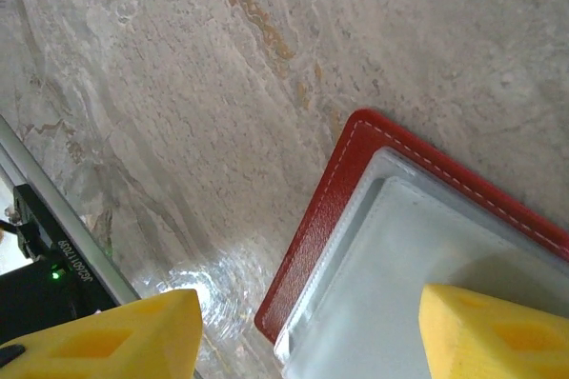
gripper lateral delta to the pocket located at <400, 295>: right: 1.0 in
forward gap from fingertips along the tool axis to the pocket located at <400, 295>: 0.4 in
